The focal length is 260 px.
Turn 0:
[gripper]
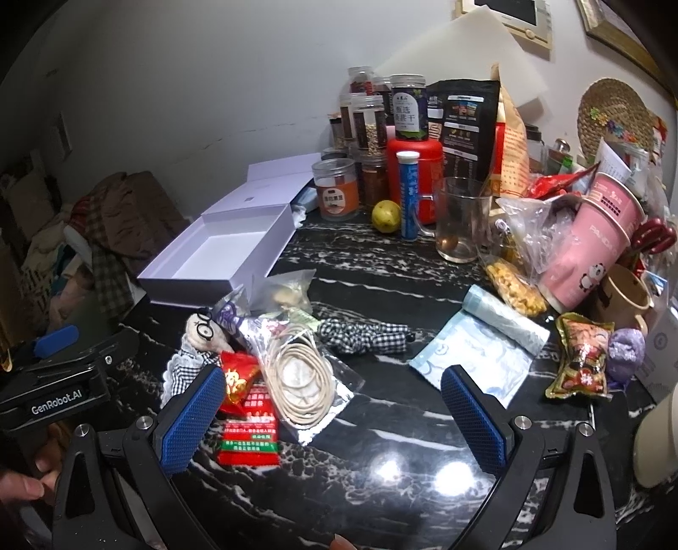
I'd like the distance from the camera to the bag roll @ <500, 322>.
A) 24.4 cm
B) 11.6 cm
A
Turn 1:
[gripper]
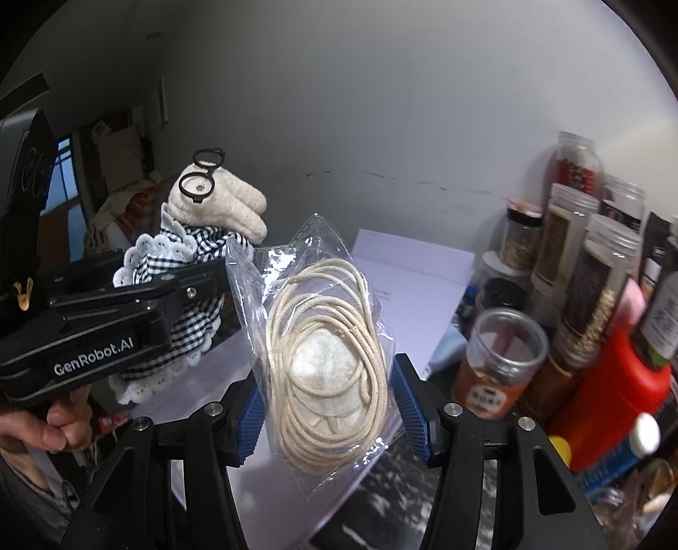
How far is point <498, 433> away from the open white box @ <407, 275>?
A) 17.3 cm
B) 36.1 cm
B
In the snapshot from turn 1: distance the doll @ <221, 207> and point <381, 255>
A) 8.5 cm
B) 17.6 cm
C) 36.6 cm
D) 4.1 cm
C
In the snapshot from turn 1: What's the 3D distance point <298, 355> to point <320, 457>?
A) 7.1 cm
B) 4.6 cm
B
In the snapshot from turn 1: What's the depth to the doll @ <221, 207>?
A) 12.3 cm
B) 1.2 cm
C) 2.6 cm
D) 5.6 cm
A
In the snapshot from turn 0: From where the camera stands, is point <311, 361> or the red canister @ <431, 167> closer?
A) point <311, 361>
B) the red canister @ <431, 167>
A
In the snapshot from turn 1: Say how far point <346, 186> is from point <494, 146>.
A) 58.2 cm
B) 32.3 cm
B
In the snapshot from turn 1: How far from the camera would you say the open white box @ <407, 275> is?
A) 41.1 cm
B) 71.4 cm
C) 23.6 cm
A
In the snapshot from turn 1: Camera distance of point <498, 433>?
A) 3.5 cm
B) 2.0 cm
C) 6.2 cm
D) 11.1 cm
C
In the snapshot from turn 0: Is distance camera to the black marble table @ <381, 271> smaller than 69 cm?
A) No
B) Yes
B
